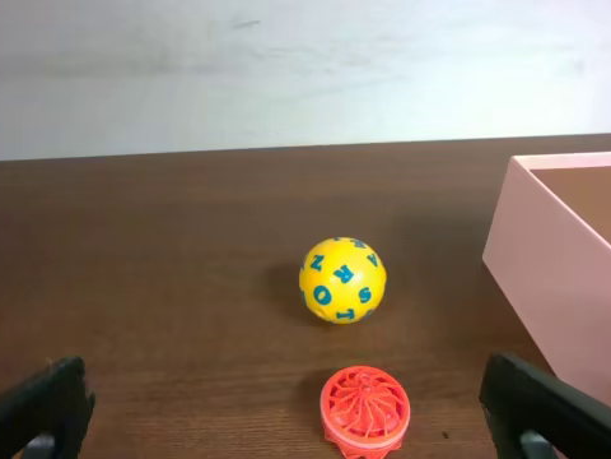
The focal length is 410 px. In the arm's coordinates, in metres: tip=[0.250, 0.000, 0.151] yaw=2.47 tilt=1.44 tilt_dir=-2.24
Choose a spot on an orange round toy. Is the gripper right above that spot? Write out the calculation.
Orange round toy: pixel (365, 409)
Spot straight below the gripper: below the picture
Offset right in the picture ≈ 0.039 m
Offset up in the picture ≈ 0.082 m
Picture right, in the arm's axes = (cos(yaw), sin(yaw)) = (cos(2.47), sin(2.47)) = (-0.783, 0.622)
Picture up, in the arm's axes = (-sin(yaw), cos(yaw)) = (-0.622, -0.783)
Move = offset right × picture right + offset up × picture up = 0.039 × (-0.783, 0.622) + 0.082 × (-0.622, -0.783) = (-0.082, -0.040) m
Goal = tip + move = (0.250, 0.000) + (-0.082, -0.040) = (0.168, -0.040) m
Length of the move = √((-0.082)² + (-0.040)²) = 0.091 m
Lined up (within 0.02 m)? 0.091 ≥ 0.02, so no
